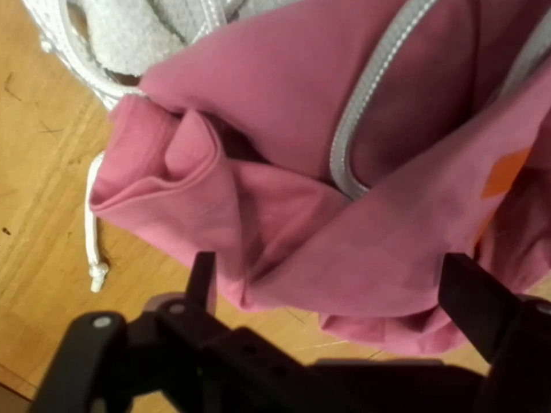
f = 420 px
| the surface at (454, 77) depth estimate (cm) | 13.6 |
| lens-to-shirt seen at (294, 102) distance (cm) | 13.6 |
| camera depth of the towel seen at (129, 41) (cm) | 14.9 |
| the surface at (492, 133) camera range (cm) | 12.9 |
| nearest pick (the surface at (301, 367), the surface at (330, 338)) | surface at (301, 367) |
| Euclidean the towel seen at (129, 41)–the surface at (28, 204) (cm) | 15.7 |
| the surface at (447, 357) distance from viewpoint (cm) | 26.8 |
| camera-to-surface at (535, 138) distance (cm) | 13.3 |
